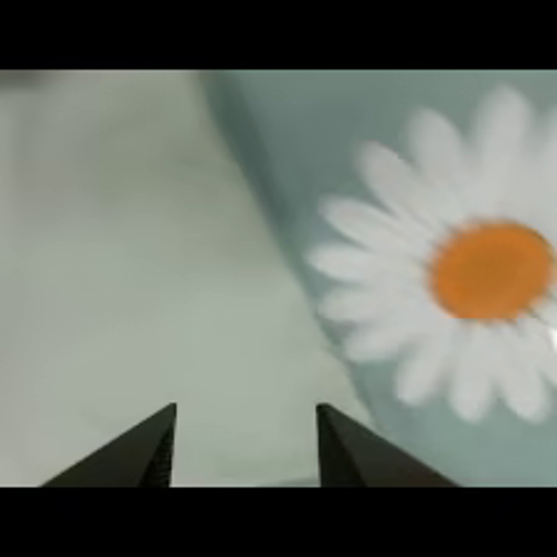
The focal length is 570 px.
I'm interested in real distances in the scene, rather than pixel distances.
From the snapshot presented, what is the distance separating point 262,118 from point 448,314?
102mm

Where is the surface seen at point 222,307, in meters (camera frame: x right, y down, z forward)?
(-0.009, -0.001, 0.258)

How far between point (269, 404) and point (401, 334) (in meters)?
0.075

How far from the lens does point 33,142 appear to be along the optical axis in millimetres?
258

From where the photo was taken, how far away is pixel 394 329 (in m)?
0.228

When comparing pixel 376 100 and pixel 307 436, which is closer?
pixel 376 100

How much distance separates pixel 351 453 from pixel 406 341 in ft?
0.283

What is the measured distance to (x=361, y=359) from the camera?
0.241 m

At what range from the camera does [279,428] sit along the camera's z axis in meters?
0.277

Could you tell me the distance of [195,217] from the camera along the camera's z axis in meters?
0.244

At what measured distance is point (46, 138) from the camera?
254 millimetres

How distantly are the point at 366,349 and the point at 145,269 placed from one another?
0.107 meters

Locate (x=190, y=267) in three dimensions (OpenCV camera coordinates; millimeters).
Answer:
(-23, -19, 256)

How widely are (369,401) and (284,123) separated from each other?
0.403 feet

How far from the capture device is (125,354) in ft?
0.968

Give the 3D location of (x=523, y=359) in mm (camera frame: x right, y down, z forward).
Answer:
(105, 19, 213)

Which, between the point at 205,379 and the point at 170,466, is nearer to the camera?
the point at 170,466

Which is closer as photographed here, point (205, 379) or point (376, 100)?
point (376, 100)

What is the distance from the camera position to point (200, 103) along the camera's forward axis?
21.8 centimetres

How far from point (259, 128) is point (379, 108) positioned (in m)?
0.044

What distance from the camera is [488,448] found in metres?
0.237
